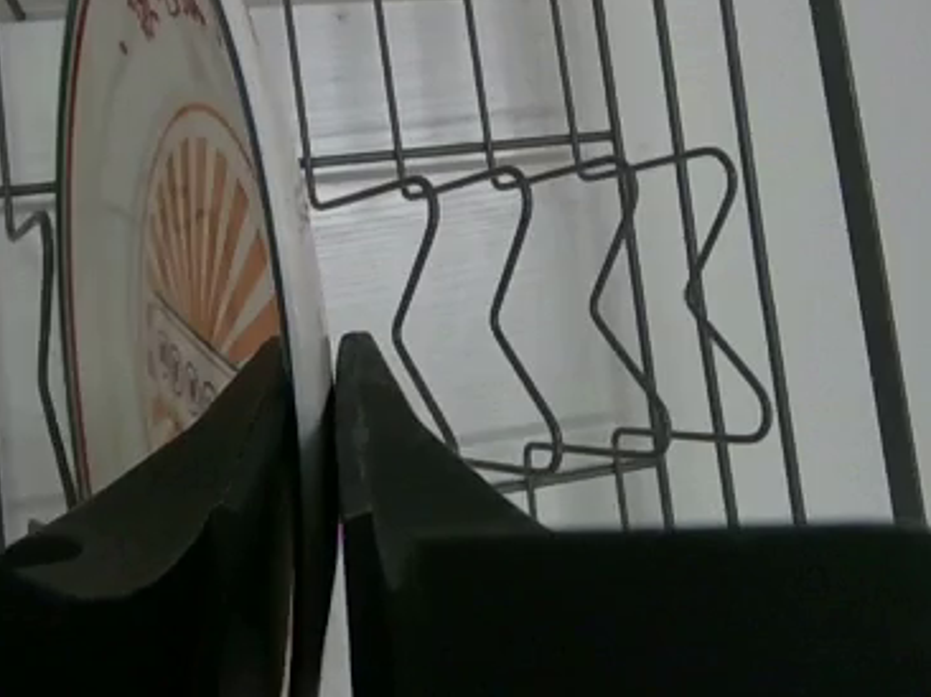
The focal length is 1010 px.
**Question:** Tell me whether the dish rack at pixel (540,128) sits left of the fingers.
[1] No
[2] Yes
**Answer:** 1

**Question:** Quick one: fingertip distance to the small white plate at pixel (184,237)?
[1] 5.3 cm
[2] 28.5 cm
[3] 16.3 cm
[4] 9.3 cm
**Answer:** 1

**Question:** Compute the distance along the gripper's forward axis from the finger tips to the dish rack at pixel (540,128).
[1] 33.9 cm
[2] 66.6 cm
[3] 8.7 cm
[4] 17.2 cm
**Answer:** 4

